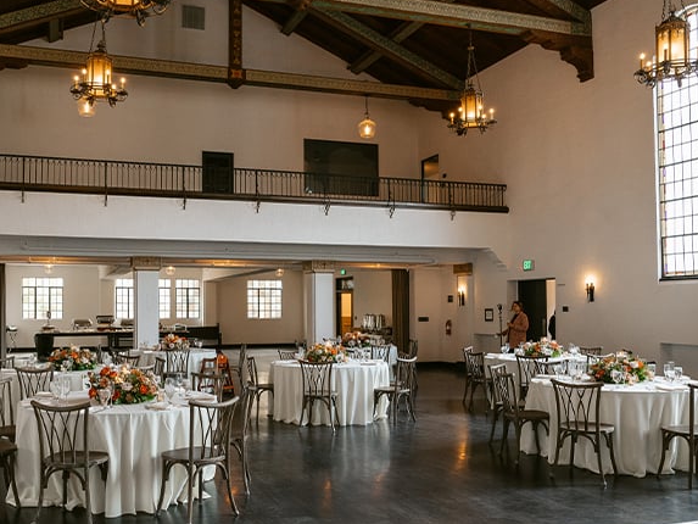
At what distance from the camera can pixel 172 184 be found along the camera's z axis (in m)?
17.1

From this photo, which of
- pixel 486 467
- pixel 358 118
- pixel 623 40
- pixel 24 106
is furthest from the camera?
pixel 358 118

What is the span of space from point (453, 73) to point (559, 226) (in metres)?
5.25

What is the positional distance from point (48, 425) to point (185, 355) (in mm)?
6874

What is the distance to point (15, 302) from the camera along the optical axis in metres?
24.1

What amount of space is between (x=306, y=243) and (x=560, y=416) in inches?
324

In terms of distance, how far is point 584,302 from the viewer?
13765 millimetres

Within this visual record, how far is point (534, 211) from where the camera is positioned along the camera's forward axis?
1518cm

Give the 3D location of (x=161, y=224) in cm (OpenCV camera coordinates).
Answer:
(-361, -71, 1337)

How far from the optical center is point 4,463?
18.6ft

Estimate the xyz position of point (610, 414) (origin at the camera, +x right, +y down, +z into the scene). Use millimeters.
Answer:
(2547, 1490, 6889)

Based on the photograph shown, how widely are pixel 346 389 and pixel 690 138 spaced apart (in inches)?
278

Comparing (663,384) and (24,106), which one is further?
(24,106)

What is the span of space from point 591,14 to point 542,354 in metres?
7.39

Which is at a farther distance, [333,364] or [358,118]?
[358,118]

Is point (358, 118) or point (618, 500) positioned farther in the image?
point (358, 118)

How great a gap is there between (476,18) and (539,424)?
8.19 m

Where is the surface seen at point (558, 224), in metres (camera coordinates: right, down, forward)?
(4.26, -0.75, 14.44)

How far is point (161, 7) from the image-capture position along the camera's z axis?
5.60 m

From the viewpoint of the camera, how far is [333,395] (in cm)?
935

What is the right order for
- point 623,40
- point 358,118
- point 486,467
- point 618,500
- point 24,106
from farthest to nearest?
1. point 358,118
2. point 24,106
3. point 623,40
4. point 486,467
5. point 618,500

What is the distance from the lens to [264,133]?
58.9 ft

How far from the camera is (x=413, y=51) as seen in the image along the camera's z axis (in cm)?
1707
